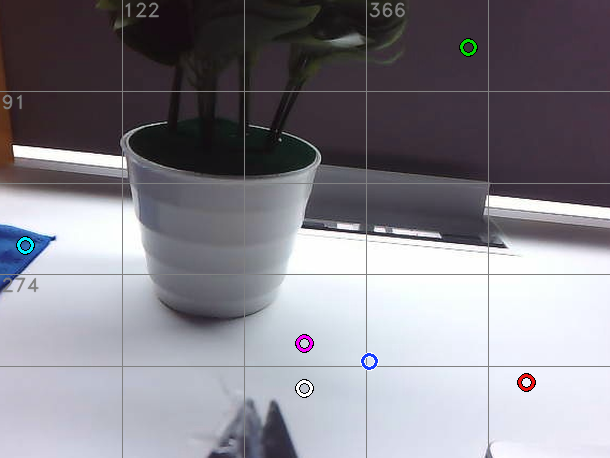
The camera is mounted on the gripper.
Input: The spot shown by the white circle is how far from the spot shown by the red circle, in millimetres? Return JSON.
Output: {"answer_mm": 176}
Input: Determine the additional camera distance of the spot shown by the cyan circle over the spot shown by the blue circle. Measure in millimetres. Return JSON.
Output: {"answer_mm": 95}
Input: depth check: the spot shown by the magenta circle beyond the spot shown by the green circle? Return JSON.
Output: {"answer": false}
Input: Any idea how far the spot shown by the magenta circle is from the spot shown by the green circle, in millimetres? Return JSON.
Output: {"answer_mm": 459}
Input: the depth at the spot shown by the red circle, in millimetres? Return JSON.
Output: {"answer_mm": 380}
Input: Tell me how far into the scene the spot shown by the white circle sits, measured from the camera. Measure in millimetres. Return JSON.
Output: {"answer_mm": 347}
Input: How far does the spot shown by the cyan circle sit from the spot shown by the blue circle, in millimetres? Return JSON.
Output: {"answer_mm": 347}
